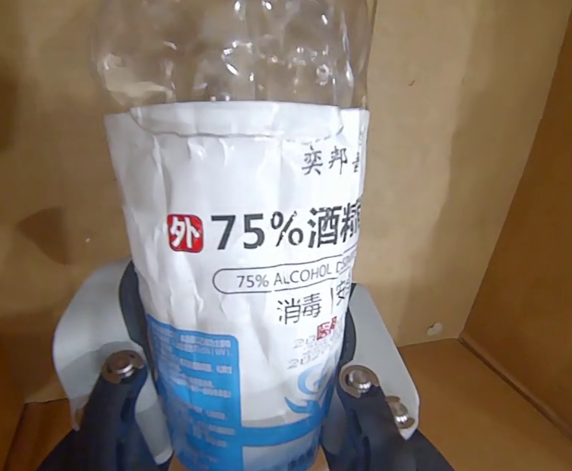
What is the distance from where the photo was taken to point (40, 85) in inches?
5.44

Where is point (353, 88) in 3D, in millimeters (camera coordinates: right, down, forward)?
(14, -30, 81)

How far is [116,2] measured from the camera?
7.3 centimetres

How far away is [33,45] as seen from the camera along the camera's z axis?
133 mm

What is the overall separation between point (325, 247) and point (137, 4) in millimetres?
60

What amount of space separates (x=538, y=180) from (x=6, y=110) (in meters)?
0.27

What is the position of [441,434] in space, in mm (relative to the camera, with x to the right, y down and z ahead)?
(86, 109, 191)

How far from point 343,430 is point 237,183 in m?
0.07

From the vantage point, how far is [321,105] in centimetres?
7.5

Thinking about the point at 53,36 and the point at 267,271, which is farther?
the point at 53,36

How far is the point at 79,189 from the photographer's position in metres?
0.16

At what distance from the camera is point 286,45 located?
72 millimetres

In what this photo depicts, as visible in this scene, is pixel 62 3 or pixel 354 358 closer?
pixel 354 358

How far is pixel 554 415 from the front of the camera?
205mm

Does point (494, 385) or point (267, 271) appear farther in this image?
point (494, 385)

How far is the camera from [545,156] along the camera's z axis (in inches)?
8.60

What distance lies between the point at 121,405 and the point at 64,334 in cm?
3.2
